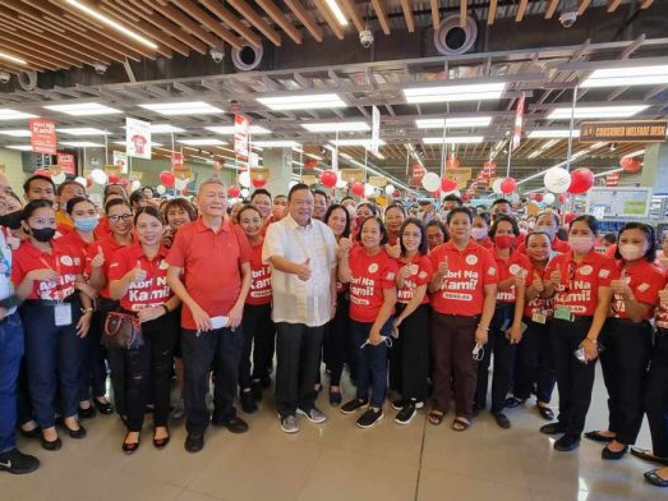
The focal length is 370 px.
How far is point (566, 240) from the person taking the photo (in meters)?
3.87

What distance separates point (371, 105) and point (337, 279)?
5.22 meters

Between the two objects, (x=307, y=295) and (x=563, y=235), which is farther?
(x=563, y=235)

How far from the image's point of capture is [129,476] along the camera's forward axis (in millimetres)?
2241

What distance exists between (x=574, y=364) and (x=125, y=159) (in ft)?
41.5

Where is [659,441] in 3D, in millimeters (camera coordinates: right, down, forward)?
(2101, 1231, 2355)

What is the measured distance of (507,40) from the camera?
14.3 feet

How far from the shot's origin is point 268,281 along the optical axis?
301 cm

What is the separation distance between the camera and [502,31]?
14.3 ft

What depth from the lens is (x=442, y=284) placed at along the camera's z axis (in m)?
2.73

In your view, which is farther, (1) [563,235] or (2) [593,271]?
(1) [563,235]

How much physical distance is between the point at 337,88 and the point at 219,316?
14.5 feet

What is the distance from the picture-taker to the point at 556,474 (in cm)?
232

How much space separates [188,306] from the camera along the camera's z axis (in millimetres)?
2326

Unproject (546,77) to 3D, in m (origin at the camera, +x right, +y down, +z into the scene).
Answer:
(2.97, -2.42, 5.14)

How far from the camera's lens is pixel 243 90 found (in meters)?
6.20

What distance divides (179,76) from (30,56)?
2.14 metres

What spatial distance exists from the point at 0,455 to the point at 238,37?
4906 mm

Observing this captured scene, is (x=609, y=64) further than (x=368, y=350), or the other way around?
(x=609, y=64)

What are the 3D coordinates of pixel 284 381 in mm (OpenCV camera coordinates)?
(-364, 961, 2727)

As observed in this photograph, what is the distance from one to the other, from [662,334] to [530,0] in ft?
11.6
